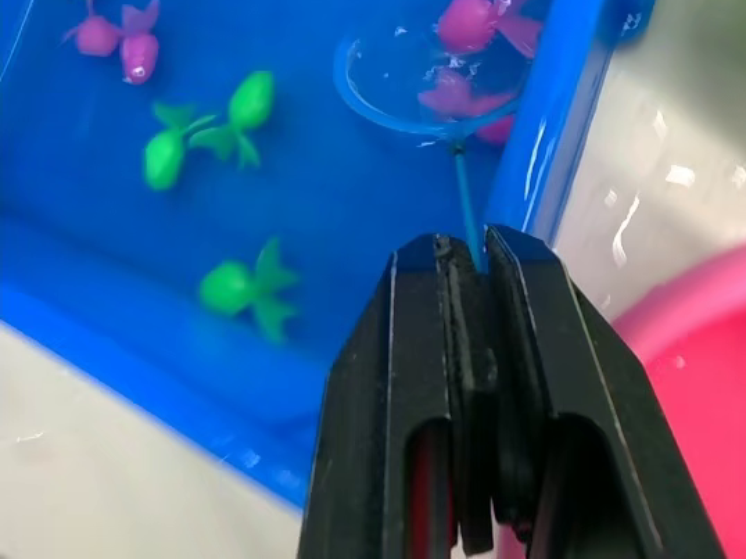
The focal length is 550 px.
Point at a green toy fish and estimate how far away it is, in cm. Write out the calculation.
Pixel: (236, 287)
Opposite edges: (244, 309), (278, 242)
Apparent size = √((278 - 244)² + (309 - 242)²) = 75 px
True size ≈ 2.6 cm
Distance from the camera = focal length × true size / apparent size = 550 × 2.6 / 75 = 19.1 cm
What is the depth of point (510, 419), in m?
0.062
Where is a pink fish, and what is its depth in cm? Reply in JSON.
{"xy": [469, 24], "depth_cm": 17.9}
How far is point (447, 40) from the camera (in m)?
0.183
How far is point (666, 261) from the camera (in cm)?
17.8
